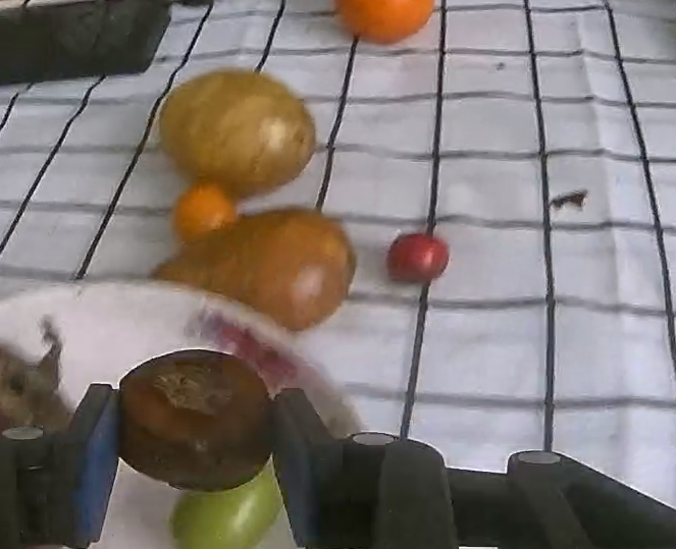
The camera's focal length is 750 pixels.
1. what is distance of point column 559, row 359 to the camera
Report lengths in mm. Return JSON.
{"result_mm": 253}
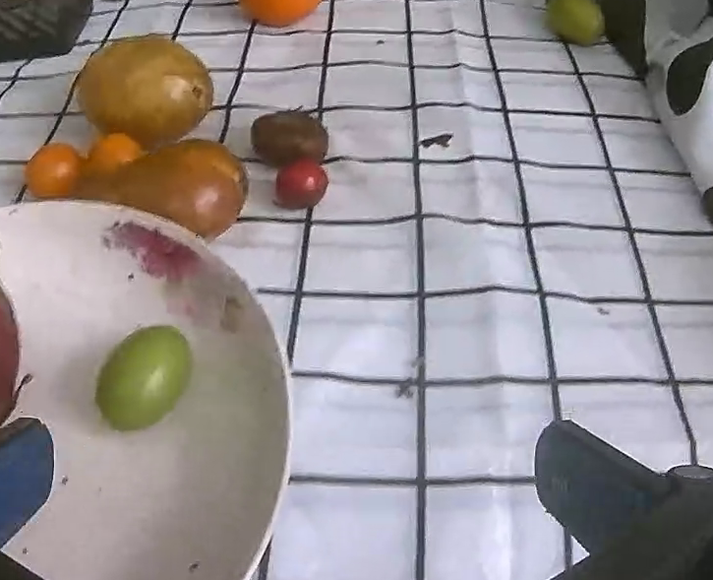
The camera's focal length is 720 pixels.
2. what is distance of point column 447, row 12 to the camera
Report lengths in mm. Return JSON.
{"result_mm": 420}
